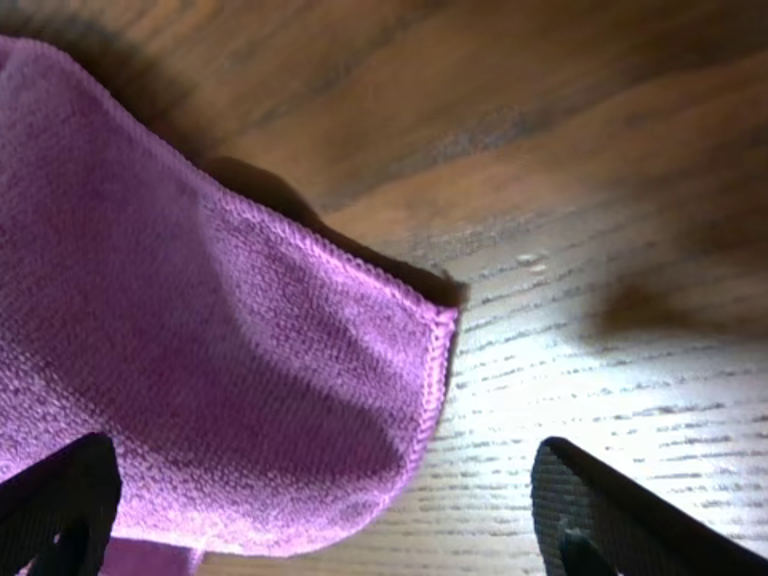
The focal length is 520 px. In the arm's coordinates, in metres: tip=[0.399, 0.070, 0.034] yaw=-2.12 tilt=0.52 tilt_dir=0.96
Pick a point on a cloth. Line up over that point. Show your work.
Cloth: pixel (66, 295)
Where the gripper would land: (403, 371)
Gap right in the picture ≈ -0.071 m
Gap up in the picture ≈ 0.020 m
Picture right, in the arm's axes = (cos(yaw), sin(yaw)) = (cos(-2.12), sin(-2.12)) = (-0.522, -0.853)
Picture up, in the arm's axes = (-sin(yaw), cos(yaw)) = (0.853, -0.522)
Move = gap right × picture right + gap up × picture up = -0.071 × (-0.522, -0.853) + 0.020 × (0.853, -0.522) = (0.054, 0.050) m
Target = tip + move = (0.399, 0.070) + (0.054, 0.050) = (0.453, 0.120) m
Distance to move = √(0.054² + 0.050²) = 0.074 m
Lined up already (within 0.02 m)? 0.074 ≥ 0.02, so no
